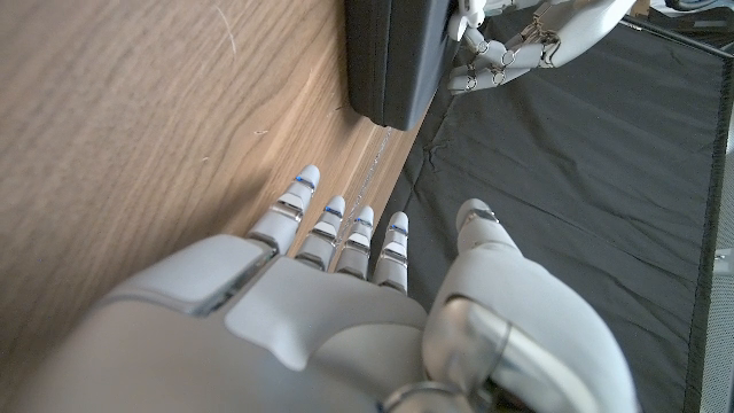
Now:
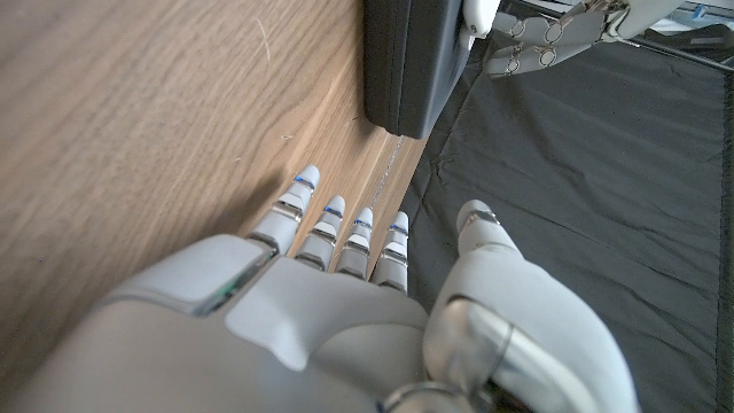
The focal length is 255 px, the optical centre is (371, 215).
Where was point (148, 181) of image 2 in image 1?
[101, 189]
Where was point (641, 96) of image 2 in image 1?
[638, 83]
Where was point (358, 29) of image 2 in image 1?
[339, 13]
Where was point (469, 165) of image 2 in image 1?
[462, 152]
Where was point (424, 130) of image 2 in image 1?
[411, 122]
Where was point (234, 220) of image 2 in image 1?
[206, 222]
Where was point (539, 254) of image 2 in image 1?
[528, 242]
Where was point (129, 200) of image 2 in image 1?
[79, 209]
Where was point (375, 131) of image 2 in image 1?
[361, 120]
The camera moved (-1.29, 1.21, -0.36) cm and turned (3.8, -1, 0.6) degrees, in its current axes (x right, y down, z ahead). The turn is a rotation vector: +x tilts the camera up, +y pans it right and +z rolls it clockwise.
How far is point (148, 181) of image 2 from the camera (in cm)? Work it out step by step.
Same point in image 1: (101, 189)
Lens distortion: small
Without the rotation = (101, 189) rotated by (-3.8, 1, -0.6) degrees = (111, 209)
Parallax in x = 111 − 148 = -37 px
Pixels from centre = 111 − 371 = -260 px
Depth = (focal length × move right − pixels from centre × move ahead) / parallax = (255 × (-1.29) − (-260) × (-0.36)) / (-37) = (-328.95 − 93.6) / (-37) = -422.55 / (-37) = 11.4 cm
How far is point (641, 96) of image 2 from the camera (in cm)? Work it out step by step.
Same point in image 1: (638, 83)
Lens distortion: small, but non-square pixels can throw off triangulation
Depth ≈ 82.6 cm
